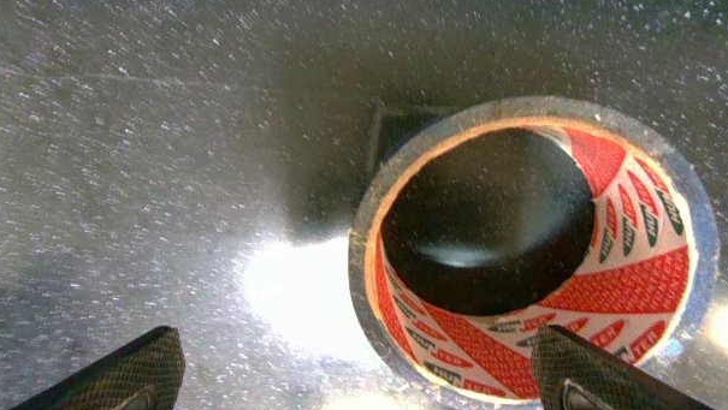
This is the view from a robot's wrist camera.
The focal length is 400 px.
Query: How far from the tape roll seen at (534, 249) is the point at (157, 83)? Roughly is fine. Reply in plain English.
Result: I'd say 162 mm.
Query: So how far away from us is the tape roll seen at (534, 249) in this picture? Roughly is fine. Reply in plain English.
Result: 151 mm from the camera.
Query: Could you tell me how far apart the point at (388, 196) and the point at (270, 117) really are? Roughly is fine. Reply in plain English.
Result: It comes to 77 mm.
